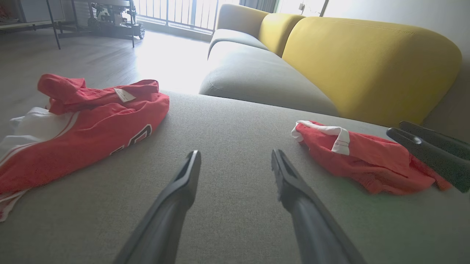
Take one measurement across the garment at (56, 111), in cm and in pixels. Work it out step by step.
True size: about 11.5 cm
Edges: (39, 81), (88, 165)
Size in the image = sqrt((88 - 39)^2 + (165 - 81)^2) = 97 px
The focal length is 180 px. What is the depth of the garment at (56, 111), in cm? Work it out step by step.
Distance from the camera = focal length * true size / size in the image = 180 * 11.5 / 97 = 21.3 cm
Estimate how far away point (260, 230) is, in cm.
19.1
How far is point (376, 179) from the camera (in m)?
0.254
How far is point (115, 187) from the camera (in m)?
0.200
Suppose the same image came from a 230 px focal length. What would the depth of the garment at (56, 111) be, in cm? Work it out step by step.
Distance from the camera = focal length * true size / size in the image = 230 * 11.5 / 97 = 27.3 cm
